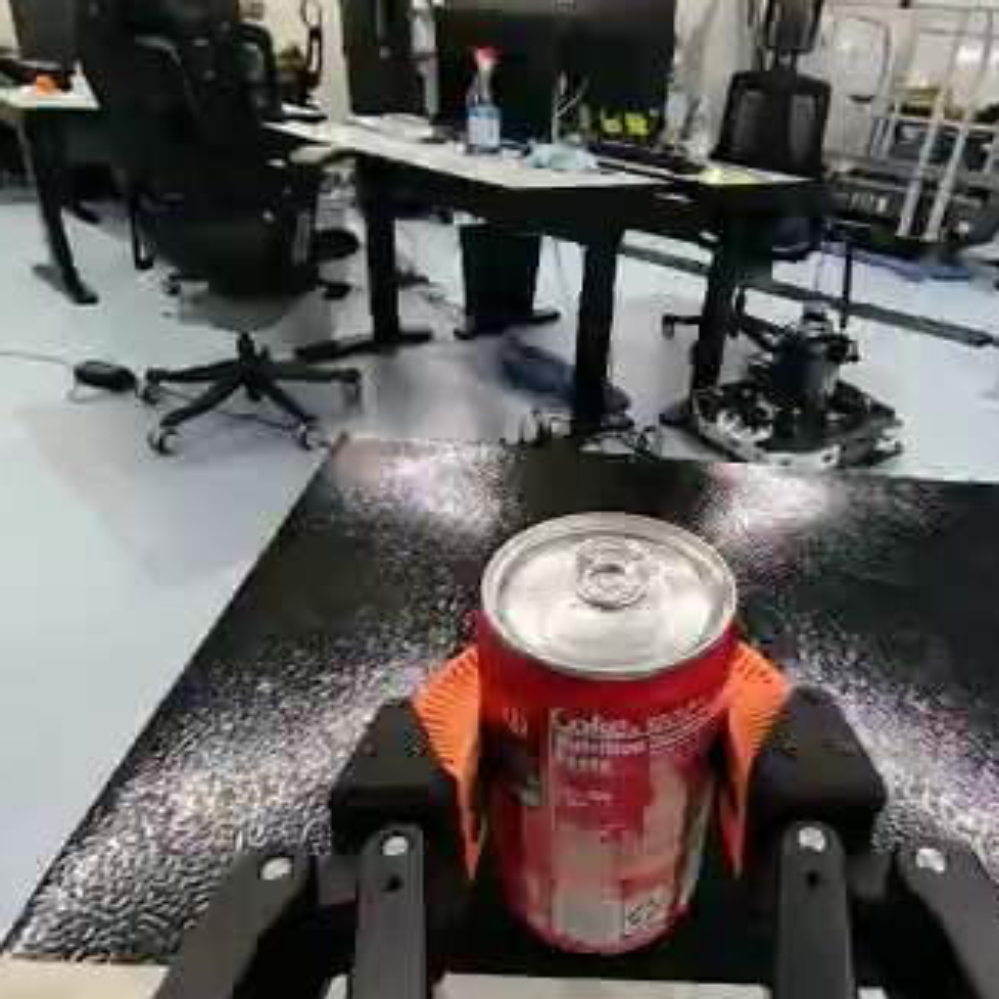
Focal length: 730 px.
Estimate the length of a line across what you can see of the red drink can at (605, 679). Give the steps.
Actual span ≈ 11.5 cm
Opposite edges: (605, 513), (605, 951)
Span in the image = 951 - 513 = 438 px
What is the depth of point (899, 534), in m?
0.438
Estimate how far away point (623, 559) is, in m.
0.179
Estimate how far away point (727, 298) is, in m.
2.509
